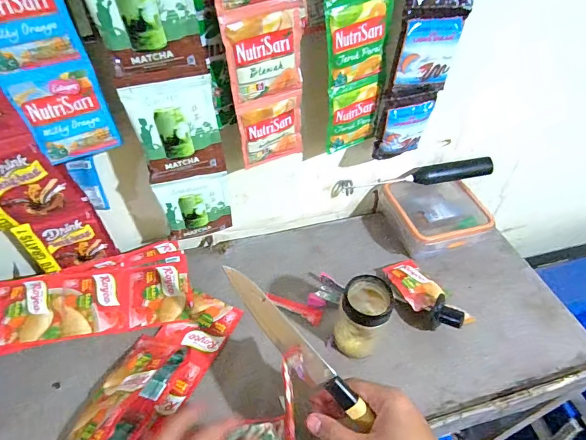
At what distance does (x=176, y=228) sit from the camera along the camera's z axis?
1.514 feet

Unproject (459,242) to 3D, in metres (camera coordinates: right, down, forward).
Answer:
(0.231, 0.031, 0.535)

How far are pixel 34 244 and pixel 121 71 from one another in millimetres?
264

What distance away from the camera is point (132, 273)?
19.80 inches

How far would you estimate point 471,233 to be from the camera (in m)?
0.538

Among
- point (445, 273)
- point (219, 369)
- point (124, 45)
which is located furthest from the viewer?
point (445, 273)

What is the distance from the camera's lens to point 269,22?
35.1 cm

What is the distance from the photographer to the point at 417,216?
55.4 cm

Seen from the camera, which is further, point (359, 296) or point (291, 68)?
point (359, 296)

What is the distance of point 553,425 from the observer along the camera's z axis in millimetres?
690

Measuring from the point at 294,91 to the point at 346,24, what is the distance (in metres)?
0.081

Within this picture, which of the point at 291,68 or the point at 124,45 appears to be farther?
the point at 291,68

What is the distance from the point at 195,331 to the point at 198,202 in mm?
161

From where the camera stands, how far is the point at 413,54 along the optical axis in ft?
1.311

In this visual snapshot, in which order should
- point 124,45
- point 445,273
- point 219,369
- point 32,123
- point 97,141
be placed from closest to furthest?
point 124,45
point 32,123
point 97,141
point 219,369
point 445,273

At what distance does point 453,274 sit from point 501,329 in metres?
0.088

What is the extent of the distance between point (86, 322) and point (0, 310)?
0.328 ft

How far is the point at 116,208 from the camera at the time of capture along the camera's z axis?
1.622ft

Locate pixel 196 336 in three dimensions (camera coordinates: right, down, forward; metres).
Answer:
(-0.118, 0.143, 0.471)

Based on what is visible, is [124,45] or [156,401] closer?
[124,45]

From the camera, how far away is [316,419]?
35.3cm

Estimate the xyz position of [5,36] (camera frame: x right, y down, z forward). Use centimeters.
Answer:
(-22.5, -14.4, 30.0)

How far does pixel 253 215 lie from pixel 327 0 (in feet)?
0.996
